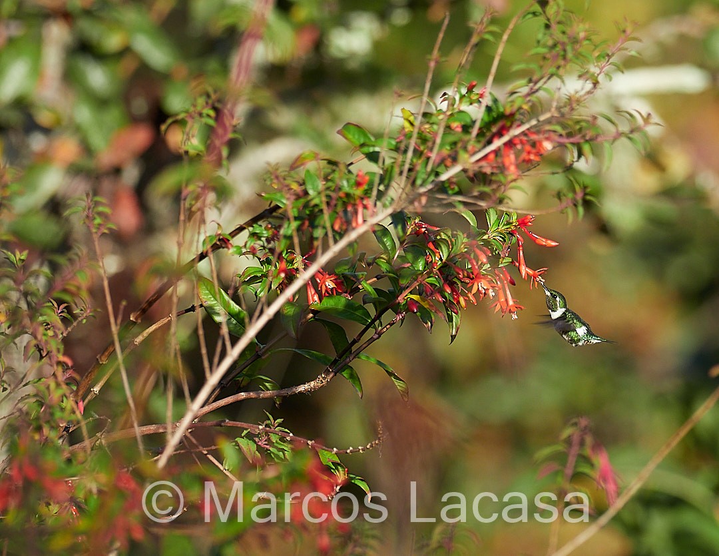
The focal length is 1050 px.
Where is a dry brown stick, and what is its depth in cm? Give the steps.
Position in the image: (224, 423)
Edges: (72, 445), (381, 440)
Size in pixels = √((381 - 72)² + (445 - 440)²) = 309 px
Actual size ≈ 22.6 cm
Distance from the camera = focal length · actual size / size in pixels = 1050 · 22.6 / 309 = 76.8 cm
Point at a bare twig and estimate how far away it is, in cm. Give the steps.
Position in the image: (116, 337)
Edges: (88, 200), (142, 453)
Size in pixels = √((142 - 88)² + (453 - 200)²) = 259 px
Actual size ≈ 18.0 cm
Distance from the camera = focal length · actual size / size in pixels = 1050 · 18.0 / 259 = 73.0 cm
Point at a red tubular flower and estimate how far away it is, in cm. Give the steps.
Position in the image: (604, 473)
Edges: (595, 441), (614, 502)
Size in pixels = √((614 - 595)² + (502 - 441)²) = 64 px
Actual size ≈ 4.5 cm
Distance from the camera = focal length · actual size / size in pixels = 1050 · 4.5 / 64 = 73.8 cm
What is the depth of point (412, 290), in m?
0.78
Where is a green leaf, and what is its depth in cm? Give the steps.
Position in the image: (222, 306)
Edges: (198, 279), (255, 342)
Size in pixels = √((255 - 198)² + (342 - 279)²) = 85 px
Actual size ≈ 6.5 cm
Distance from the camera = focal length · actual size / size in pixels = 1050 · 6.5 / 85 = 80.3 cm
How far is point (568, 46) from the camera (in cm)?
74.7
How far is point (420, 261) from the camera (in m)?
0.78
